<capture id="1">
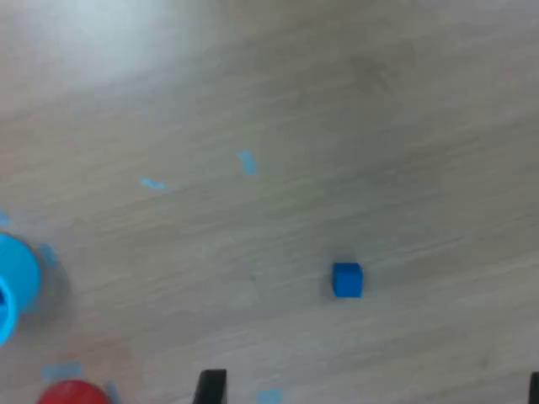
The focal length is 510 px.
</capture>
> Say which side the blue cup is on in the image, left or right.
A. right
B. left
B
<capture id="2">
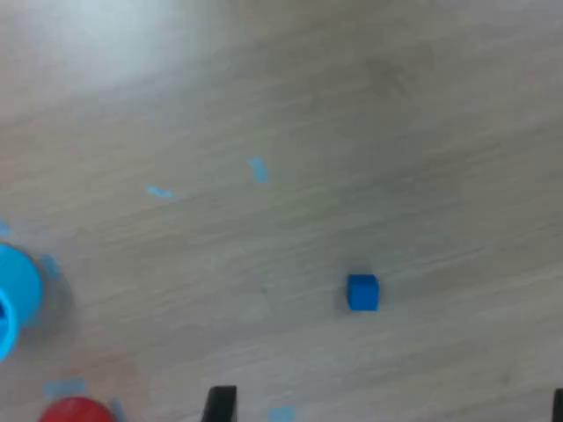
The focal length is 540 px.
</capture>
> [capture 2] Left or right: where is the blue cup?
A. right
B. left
B
